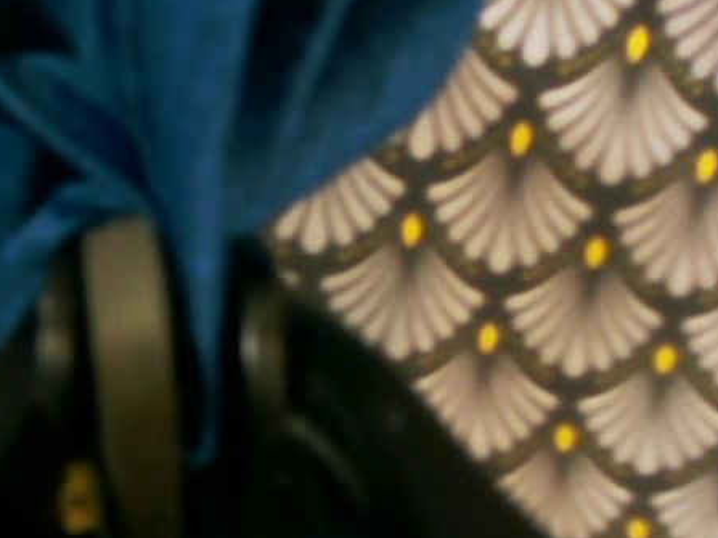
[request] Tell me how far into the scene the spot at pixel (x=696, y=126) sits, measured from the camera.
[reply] Around 18.4 cm
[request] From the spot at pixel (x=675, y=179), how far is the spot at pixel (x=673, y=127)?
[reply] Around 1.0 cm
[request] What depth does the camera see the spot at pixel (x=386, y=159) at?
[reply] Around 16.9 cm
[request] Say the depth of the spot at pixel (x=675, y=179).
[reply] Around 18.6 cm
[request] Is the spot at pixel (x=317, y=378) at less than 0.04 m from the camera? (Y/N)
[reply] N
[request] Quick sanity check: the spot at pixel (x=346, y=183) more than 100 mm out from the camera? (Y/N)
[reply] Y
